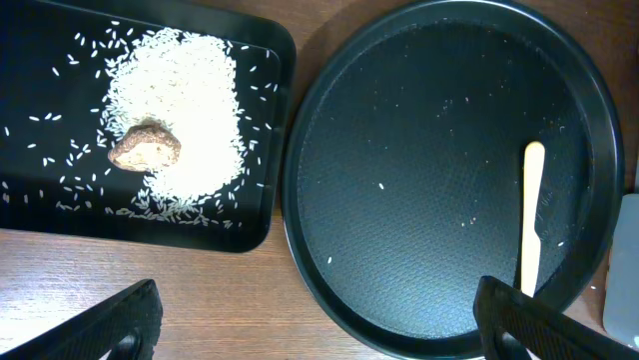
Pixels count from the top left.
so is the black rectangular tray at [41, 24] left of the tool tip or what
yes
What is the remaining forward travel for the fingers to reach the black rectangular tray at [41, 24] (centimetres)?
21.7cm
